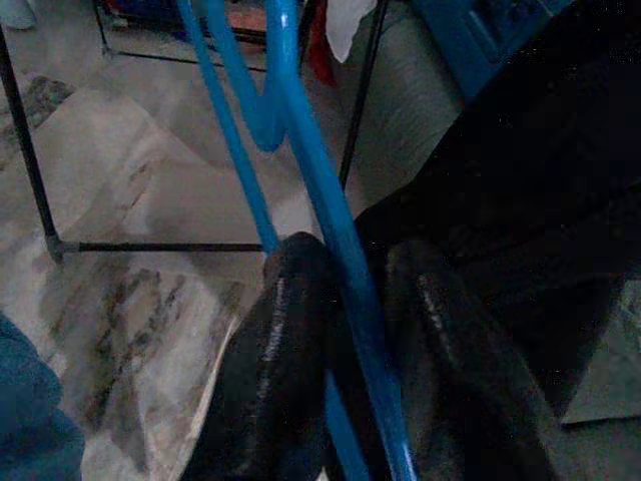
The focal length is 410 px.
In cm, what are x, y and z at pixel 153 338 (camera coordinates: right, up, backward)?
(-30.0, -18.4, -71.4)

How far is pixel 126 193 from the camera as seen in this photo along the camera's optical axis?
846 millimetres

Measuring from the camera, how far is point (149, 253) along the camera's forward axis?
2.617 feet

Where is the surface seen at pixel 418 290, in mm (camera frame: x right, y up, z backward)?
(17, -10, -71)

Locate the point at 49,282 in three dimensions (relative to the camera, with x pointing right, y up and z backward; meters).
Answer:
(-0.492, -0.086, -0.722)

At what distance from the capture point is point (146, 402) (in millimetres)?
649

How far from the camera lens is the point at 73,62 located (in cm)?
97.2

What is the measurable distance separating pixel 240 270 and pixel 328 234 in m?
0.751

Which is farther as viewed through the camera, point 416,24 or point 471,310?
point 416,24

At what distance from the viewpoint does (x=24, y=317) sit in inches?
26.78

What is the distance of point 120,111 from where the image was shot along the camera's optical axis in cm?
94.3

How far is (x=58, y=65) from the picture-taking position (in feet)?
3.132

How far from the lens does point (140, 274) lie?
77.1cm

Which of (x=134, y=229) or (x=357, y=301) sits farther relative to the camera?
(x=134, y=229)

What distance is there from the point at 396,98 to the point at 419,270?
2.091 feet

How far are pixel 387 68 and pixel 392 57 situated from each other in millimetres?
19

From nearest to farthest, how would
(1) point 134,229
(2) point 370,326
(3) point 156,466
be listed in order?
(2) point 370,326
(3) point 156,466
(1) point 134,229

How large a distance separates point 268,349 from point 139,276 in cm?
78.8

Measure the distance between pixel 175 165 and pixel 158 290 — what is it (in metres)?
0.301

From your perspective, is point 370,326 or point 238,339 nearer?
point 238,339

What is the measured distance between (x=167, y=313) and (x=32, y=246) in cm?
27.8

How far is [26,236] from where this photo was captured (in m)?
0.744

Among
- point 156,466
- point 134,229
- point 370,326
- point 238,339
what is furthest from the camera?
point 134,229
